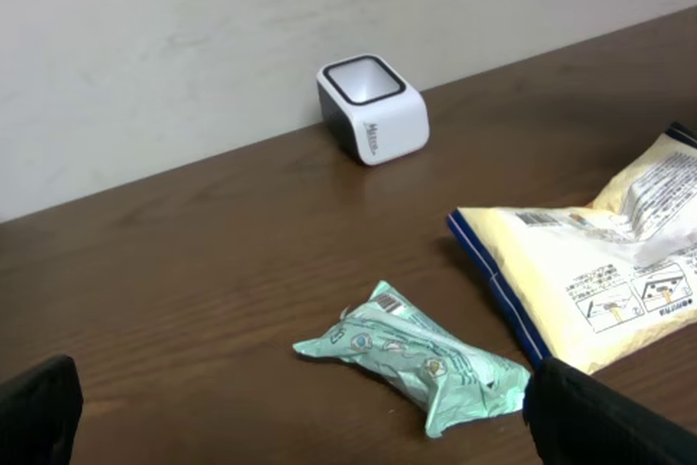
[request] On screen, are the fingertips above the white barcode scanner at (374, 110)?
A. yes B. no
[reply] B
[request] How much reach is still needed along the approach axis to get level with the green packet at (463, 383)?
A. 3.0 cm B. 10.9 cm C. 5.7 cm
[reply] B
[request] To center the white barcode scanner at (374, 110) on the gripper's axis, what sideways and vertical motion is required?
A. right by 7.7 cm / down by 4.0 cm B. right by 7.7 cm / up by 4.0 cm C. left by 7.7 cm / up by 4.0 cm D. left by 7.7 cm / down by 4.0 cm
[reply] A
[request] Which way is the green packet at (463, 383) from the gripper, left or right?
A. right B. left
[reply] A
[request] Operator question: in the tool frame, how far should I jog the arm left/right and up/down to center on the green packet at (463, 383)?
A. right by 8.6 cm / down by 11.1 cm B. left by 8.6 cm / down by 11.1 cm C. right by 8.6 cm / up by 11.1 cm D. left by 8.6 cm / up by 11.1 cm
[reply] A
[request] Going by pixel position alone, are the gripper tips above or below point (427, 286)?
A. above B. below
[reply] B
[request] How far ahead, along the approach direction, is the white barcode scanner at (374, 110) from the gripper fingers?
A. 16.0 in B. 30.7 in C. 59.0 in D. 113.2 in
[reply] A
